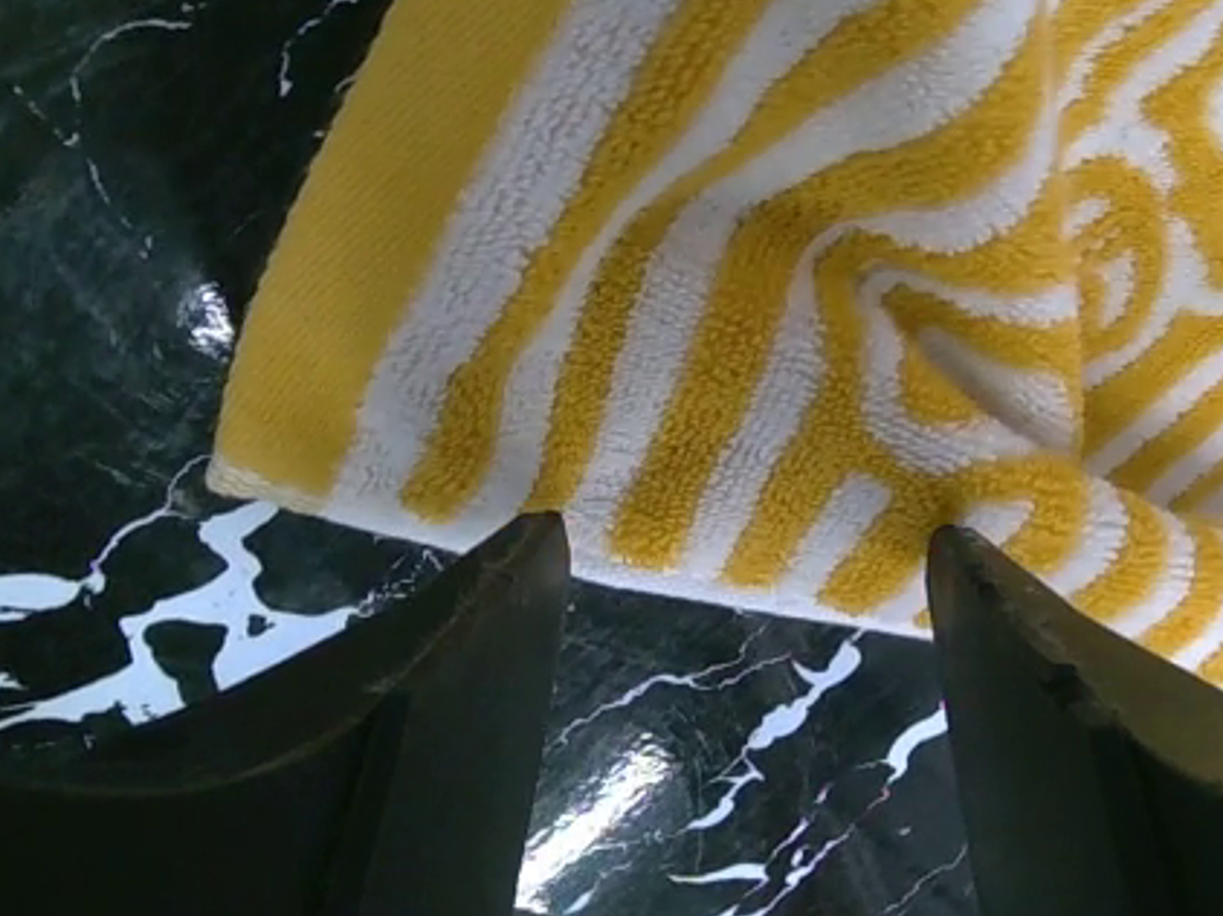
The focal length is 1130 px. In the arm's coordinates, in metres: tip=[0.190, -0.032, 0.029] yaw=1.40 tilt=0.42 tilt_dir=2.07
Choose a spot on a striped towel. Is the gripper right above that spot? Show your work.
Striped towel: at (1099, 126)
Where the gripper would land: (735, 520)
Offset right in the picture: about 0.055 m
Offset up in the picture: about 0.045 m
Picture right, in the arm's axes = (cos(yaw), sin(yaw)) = (cos(1.40), sin(1.40)) = (0.170, 0.985)
Picture up, in the arm's axes = (-sin(yaw), cos(yaw)) = (-0.985, 0.170)
Move = offset right * picture right + offset up * picture up = 0.055 * (0.170, 0.985) + 0.045 * (-0.985, 0.170) = (-0.035, 0.062) m
Goal = tip + move = (0.190, -0.032) + (-0.035, 0.062) = (0.155, 0.030) m
Distance to move = sqrt((-0.035)^2 + 0.062^2) = 0.071 m
Lined up (within 0.02 m)? 0.071 >= 0.02, so no
